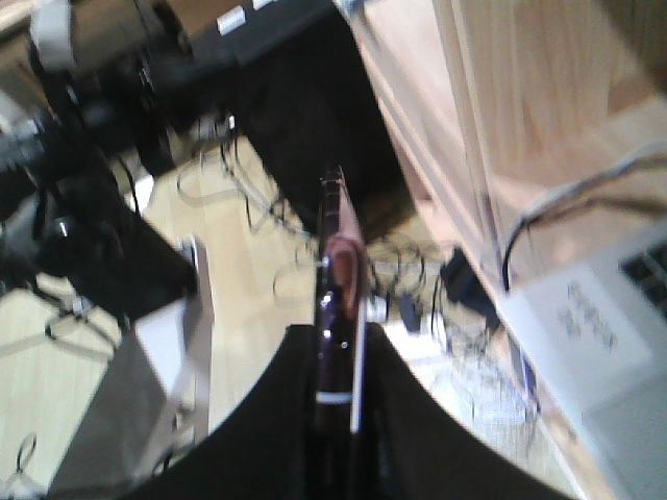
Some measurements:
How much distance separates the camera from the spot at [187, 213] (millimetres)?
1858
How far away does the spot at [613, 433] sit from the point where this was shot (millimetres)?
314
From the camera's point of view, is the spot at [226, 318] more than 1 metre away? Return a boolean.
true
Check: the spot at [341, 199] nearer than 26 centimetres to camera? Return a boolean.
true
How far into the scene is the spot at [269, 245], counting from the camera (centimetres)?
162.1
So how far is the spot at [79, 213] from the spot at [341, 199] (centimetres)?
41.5
